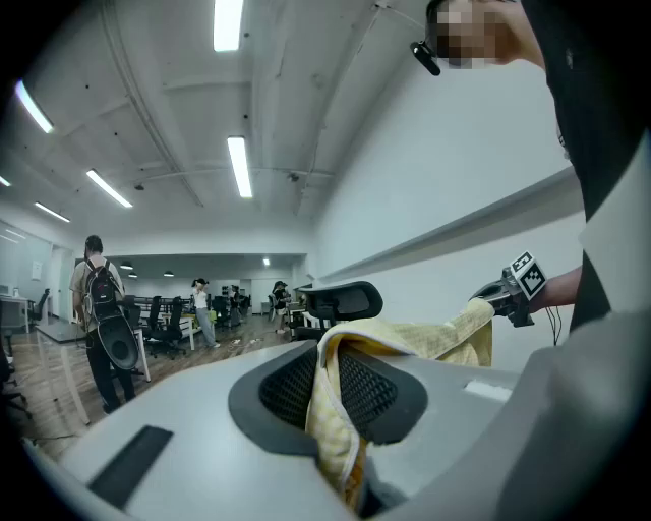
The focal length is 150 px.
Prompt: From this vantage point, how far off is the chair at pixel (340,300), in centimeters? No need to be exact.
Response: 58

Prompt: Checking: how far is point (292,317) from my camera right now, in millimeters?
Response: 3987

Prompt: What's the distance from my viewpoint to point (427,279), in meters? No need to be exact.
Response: 1.07

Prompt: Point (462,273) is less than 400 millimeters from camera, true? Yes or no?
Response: No

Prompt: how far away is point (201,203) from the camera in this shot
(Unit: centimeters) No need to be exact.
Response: 312

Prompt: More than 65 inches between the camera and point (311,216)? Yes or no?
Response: Yes

